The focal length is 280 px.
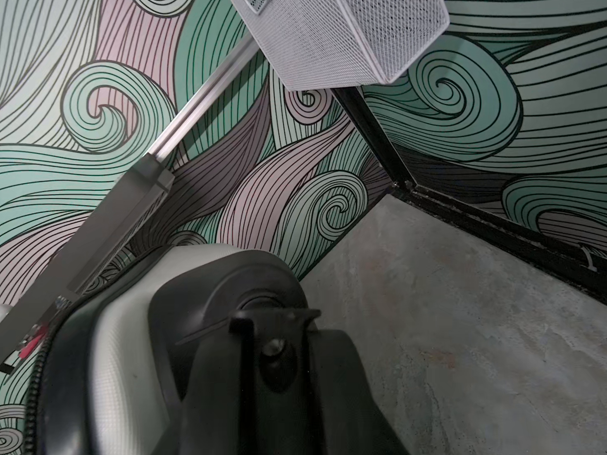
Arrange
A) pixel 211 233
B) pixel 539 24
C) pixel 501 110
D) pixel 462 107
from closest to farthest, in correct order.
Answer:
pixel 539 24 < pixel 501 110 < pixel 462 107 < pixel 211 233

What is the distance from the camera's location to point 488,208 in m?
0.487

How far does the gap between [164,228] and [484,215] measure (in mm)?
575

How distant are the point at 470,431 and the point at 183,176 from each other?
52.6cm

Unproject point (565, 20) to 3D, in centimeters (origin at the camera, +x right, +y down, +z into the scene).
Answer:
(20.1, -15.1, 24.1)

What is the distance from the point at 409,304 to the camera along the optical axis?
0.421m

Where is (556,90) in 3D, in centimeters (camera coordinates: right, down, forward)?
(22.8, -11.7, 28.2)

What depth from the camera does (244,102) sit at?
500 millimetres

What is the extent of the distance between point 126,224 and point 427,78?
445 millimetres

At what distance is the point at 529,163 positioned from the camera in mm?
365

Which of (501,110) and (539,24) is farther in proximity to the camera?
(501,110)

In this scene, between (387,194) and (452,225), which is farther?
(387,194)

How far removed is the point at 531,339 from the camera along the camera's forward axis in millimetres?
315

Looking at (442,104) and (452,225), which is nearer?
(442,104)

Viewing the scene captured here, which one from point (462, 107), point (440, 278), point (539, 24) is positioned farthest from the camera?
point (440, 278)

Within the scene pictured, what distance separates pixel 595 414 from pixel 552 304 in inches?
3.87

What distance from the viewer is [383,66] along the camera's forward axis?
23.3cm

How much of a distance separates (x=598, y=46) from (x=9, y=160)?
718mm

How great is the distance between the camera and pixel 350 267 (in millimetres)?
541

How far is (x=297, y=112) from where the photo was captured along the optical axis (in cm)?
54.0

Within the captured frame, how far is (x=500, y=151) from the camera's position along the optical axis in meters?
0.383

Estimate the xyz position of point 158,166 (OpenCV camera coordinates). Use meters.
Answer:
(-0.236, -0.093, 0.431)

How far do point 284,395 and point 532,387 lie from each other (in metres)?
0.332
